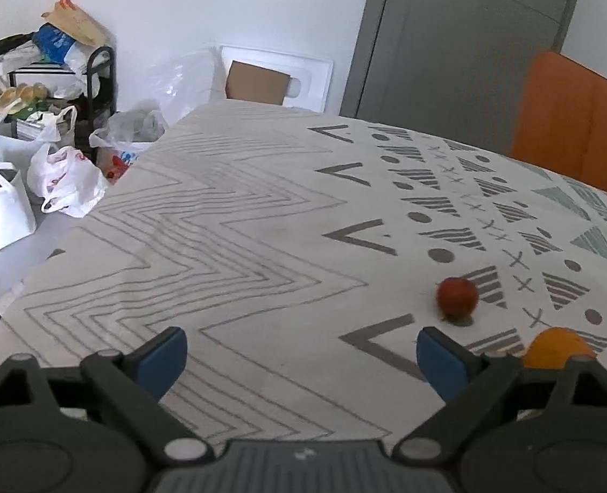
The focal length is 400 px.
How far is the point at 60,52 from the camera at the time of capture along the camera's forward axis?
1181 millimetres

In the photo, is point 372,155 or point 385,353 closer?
point 385,353

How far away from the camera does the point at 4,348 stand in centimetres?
13.7

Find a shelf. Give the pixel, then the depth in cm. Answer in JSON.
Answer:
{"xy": [39, 104], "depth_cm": 123.2}

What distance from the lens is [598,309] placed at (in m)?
0.235

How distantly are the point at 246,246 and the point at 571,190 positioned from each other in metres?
0.409

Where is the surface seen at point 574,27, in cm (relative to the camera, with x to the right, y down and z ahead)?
(113.7, -90.8, 120.2)

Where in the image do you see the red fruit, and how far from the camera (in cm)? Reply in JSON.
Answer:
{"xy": [457, 296], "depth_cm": 20.1}

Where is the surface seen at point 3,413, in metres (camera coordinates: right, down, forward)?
(-0.059, 0.033, 0.057)

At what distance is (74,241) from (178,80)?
4.312 feet

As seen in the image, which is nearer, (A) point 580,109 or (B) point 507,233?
(B) point 507,233

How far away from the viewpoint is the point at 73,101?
131.6 centimetres

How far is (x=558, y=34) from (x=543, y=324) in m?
1.695

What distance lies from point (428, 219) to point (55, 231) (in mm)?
1291

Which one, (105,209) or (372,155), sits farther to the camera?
(372,155)

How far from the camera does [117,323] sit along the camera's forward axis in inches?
6.45

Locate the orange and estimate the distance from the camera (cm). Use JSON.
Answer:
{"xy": [558, 347], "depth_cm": 16.2}

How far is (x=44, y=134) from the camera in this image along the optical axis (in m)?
1.141

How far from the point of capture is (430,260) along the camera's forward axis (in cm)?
23.8

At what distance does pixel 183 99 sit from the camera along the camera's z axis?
1.344m
